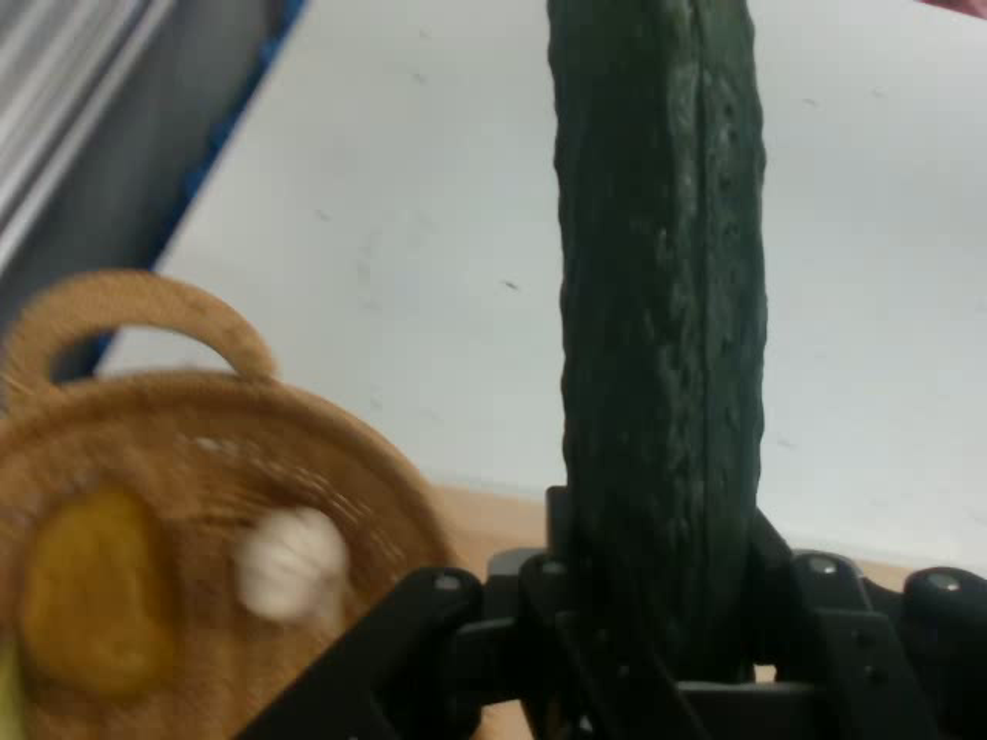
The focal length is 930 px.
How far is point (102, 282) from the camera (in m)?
0.361
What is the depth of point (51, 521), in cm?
38.6
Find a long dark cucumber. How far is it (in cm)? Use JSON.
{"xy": [659, 150], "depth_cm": 12.7}
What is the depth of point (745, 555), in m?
0.142
